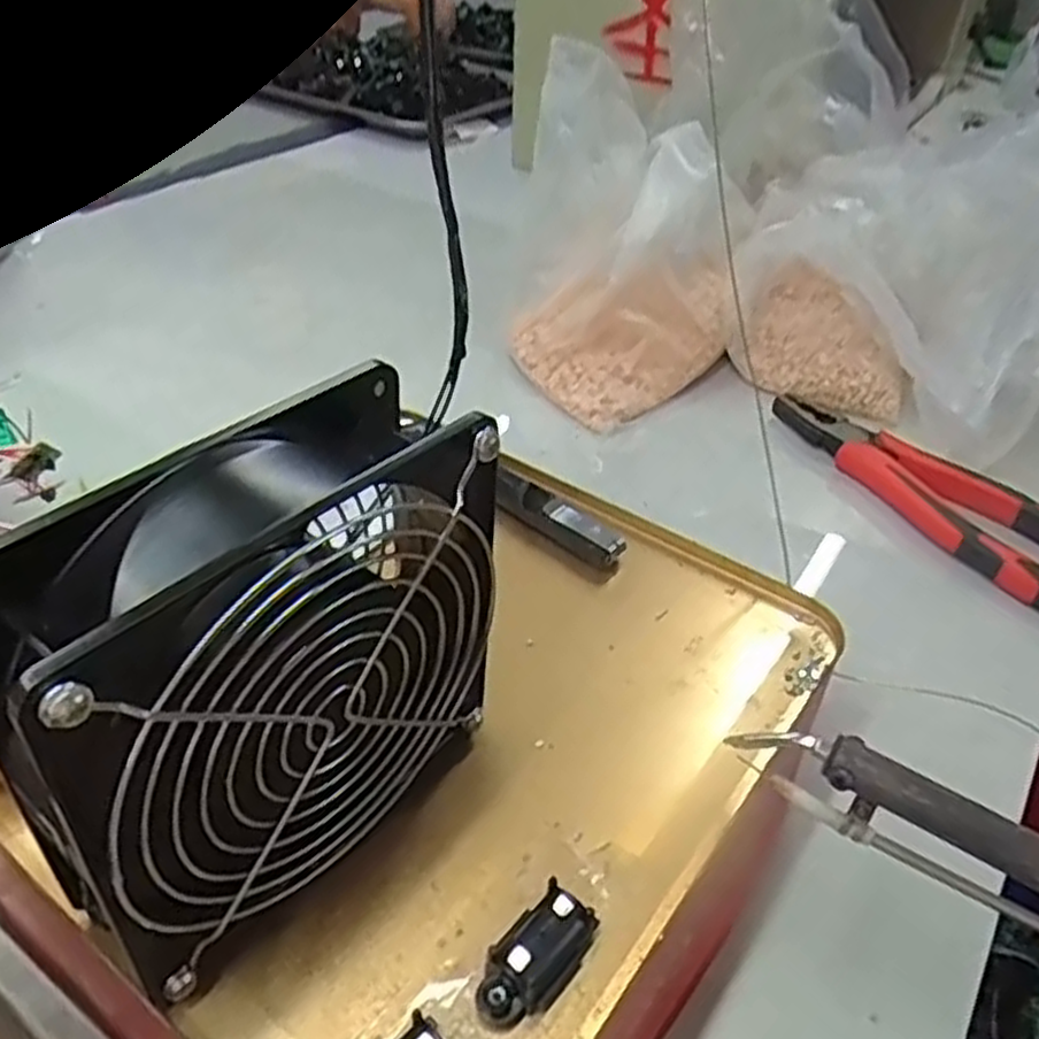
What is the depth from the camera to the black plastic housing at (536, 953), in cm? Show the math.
Opposite edges: (583, 903), (483, 1022)
Actual size across the view: about 3.9 cm
Size in pixels = sqrt((583 - 483)^2 + (1022 - 903)^2) = 155 px
Focal length: about 880 px
Depth = focal length * actual size / size in pixels = 880 * 3.9 / 155 = 22.1 cm
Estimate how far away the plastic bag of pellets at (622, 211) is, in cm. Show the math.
Opposite edges: (612, 60), (571, 418)
Actual size across the view: about 23.5 cm
Size in pixels = sqrt((612 - 571)^2 + (418 - 60)^2) = 360 px
Depth = focal length * actual size / size in pixels = 880 * 23.5 / 360 = 57.4 cm
